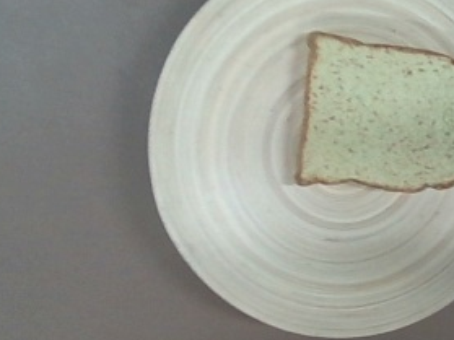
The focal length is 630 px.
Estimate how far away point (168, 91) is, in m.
0.458
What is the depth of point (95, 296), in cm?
52.0
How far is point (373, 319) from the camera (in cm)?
53.1
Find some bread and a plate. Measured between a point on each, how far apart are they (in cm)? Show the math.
Bread: pixel (396, 116), depth ≈ 48.8 cm
Plate: pixel (340, 261), depth ≈ 52.8 cm
Offset in the image plane ≈ 12.1 cm
Depth offset = 52.8 - 48.8 = 4.0 cm
Distance = sqrt(offset in the image plane^2 + depth offset^2) = sqrt(12.1^2 + 4.0^2) = 12.7 cm
